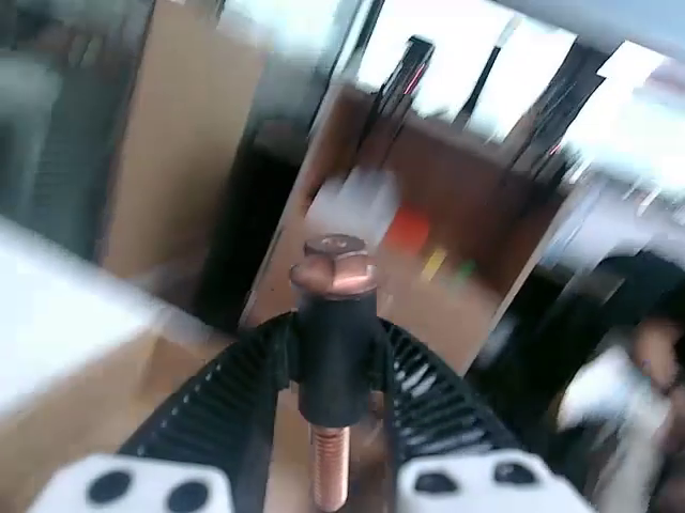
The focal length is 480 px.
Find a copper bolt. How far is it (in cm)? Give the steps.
Position in the image: (332, 442)
Endpoints: (314, 468), (348, 468)
Span in pixels = 348 - 314 = 34 px
True span ~ 1.0 cm
Distance from the camera = focal length * true span / span in pixels = 480 * 1.0 / 34 = 14.1 cm
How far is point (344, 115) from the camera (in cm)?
111.9
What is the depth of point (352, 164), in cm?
129.2
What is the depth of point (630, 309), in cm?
140.2
